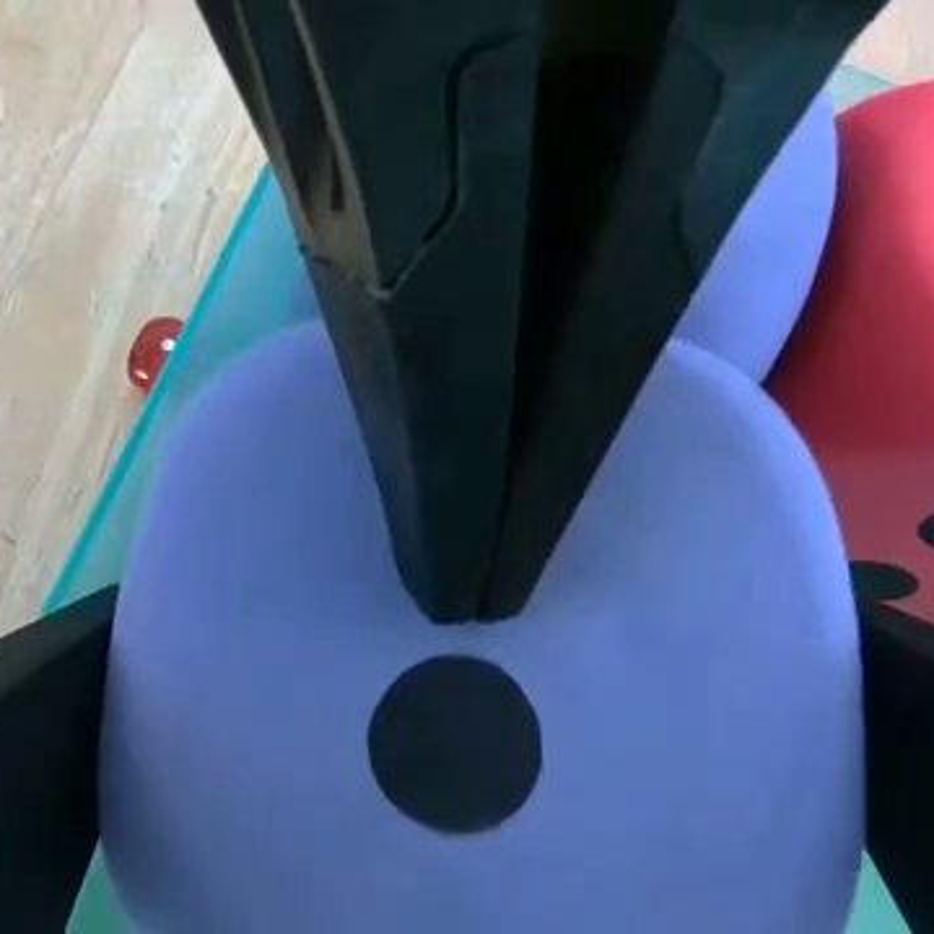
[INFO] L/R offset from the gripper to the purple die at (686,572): right: 2.0 centimetres
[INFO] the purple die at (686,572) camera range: 8.5 centimetres
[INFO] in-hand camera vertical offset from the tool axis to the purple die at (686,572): up: 1.7 centimetres
